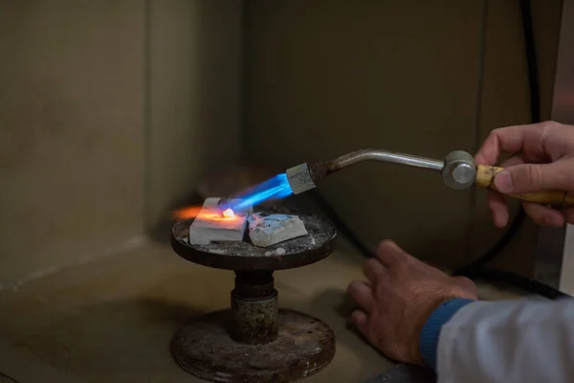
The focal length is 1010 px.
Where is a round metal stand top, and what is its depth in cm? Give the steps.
Position in the image: (255, 254)
Edges: (177, 252), (334, 240)
Span in pixels = sqrt((334 - 177)**2 + (252 - 240)**2) = 157 px
Physical span ~ 17.4 cm
Distance = focal length * physical span / span in pixels = 1010 * 17.4 / 157 = 111.9 cm
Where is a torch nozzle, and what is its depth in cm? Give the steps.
Position in the image: (330, 167)
Edges: (288, 176), (443, 161)
Span in pixels = sqrt((443 - 288)**2 + (176 - 161)**2) = 156 px
Physical span ~ 18.0 cm
Distance = focal length * physical span / span in pixels = 1010 * 18.0 / 156 = 116.5 cm
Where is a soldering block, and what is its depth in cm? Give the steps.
Position in the image: (275, 229)
Edges: (249, 231), (304, 226)
Span in pixels = sqrt((304 - 249)**2 + (231 - 226)**2) = 55 px
Physical span ~ 6.3 cm
Distance = focal length * physical span / span in pixels = 1010 * 6.3 / 55 = 115.7 cm
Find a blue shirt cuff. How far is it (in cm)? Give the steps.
Position in the image: (436, 327)
Edges: (423, 359), (454, 298)
Span in pixels = sqrt((454 - 423)**2 + (359 - 298)**2) = 68 px
Physical span ~ 7.7 cm
Distance = focal length * physical span / span in pixels = 1010 * 7.7 / 68 = 114.4 cm
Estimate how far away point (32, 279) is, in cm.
141.2
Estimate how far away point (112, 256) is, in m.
1.525
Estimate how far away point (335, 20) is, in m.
1.548
